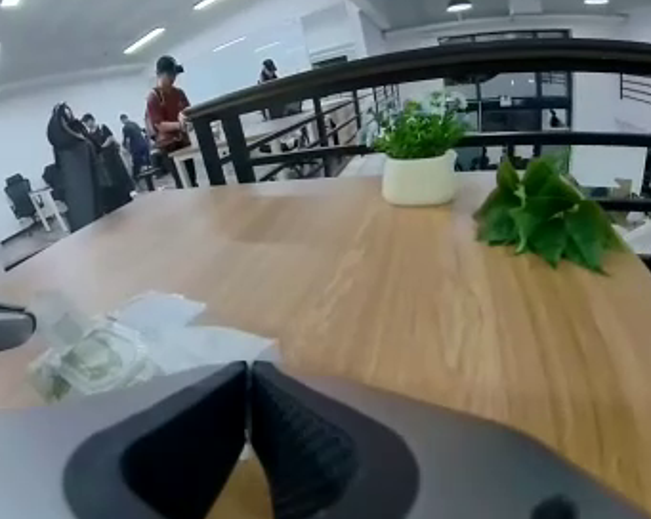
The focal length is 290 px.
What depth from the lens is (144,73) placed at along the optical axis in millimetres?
4388

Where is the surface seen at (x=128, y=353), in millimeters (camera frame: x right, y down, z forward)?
(-140, 75, 178)

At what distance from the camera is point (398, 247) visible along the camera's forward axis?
39.4 centimetres

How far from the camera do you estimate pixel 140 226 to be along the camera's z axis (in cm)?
60.7

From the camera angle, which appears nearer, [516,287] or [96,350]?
[96,350]

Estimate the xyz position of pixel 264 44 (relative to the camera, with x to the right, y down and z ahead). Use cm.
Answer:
(-91.3, -381.1, 420.6)

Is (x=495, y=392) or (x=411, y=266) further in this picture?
(x=411, y=266)

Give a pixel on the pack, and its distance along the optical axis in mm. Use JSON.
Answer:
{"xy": [81, 357], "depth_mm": 170}

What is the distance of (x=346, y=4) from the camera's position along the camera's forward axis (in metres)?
3.748

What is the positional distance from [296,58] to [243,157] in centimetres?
464.2

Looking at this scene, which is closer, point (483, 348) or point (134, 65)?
point (483, 348)

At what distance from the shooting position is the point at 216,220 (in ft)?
1.851

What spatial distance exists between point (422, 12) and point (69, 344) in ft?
22.171

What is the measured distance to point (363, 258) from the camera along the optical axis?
1.257ft

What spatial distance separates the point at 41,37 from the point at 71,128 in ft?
15.472

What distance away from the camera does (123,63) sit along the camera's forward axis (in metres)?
4.083

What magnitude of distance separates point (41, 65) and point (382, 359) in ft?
21.426

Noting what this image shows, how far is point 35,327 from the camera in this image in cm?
15.6
